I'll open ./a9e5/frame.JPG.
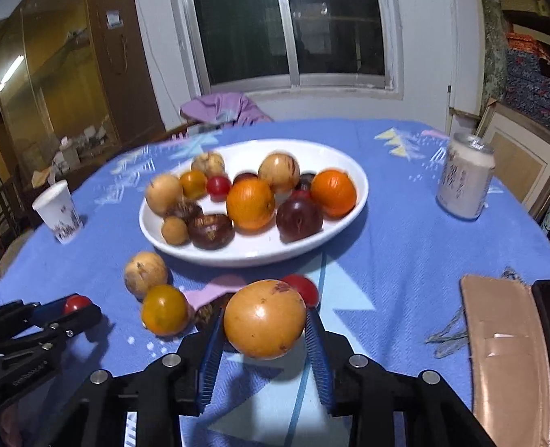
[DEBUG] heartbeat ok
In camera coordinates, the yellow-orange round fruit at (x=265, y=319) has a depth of 10.3 centimetres.
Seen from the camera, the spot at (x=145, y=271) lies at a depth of 18.6 centimetres.
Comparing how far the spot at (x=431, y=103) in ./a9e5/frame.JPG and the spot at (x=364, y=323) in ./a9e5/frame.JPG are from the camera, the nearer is the spot at (x=364, y=323) in ./a9e5/frame.JPG.
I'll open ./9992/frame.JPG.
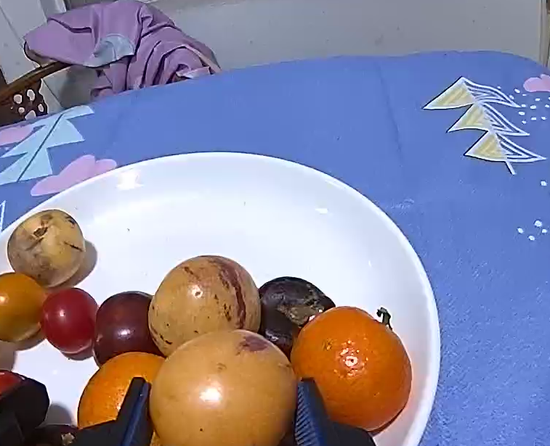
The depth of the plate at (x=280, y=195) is 25.9 centimetres.
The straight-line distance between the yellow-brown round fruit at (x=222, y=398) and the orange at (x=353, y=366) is 5.4 centimetres.
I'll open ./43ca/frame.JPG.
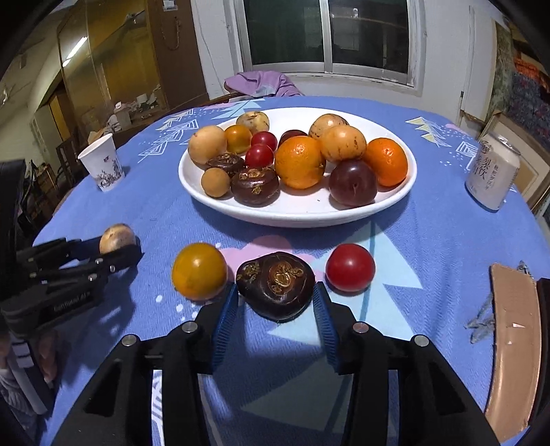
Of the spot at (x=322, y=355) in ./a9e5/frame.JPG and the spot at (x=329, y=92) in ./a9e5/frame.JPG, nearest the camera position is the spot at (x=322, y=355) in ./a9e5/frame.JPG.
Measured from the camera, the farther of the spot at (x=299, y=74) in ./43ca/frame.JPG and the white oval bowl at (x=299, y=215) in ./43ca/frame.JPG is the spot at (x=299, y=74) in ./43ca/frame.JPG.
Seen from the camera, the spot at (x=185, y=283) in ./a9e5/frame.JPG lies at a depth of 21.1 centimetres.
